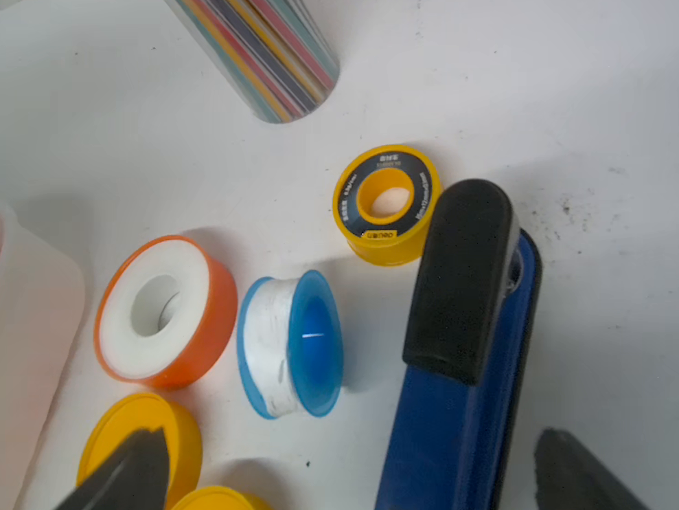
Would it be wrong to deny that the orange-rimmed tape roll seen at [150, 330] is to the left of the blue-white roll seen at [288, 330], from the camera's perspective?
yes
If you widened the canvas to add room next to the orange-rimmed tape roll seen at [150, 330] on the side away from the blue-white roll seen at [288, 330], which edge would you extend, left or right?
left
